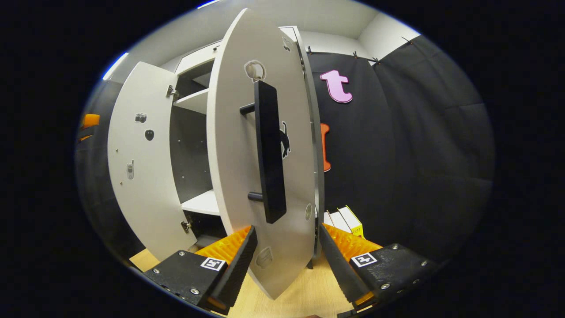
- Work out whether point (365, 160) or point (192, 79) is the more distant one.
- point (365, 160)
- From the camera's viewpoint, is point (185, 213) closer in than point (188, 120)?
- yes
- When you look at this photo, can you tell me which of the two, point (204, 80) or point (327, 187), is positioned farther away from the camera that took it?
- point (327, 187)
- What's the range from the camera to point (180, 138)? Report lengths in mm.
- 460 millimeters
- Tell me how far it is between point (365, 160) and point (188, 120). Report lengths in mm.
- 941 millimeters
- Using depth, how far is point (192, 79) from point (327, 187)? Report lengths in mm.
- 944 millimeters
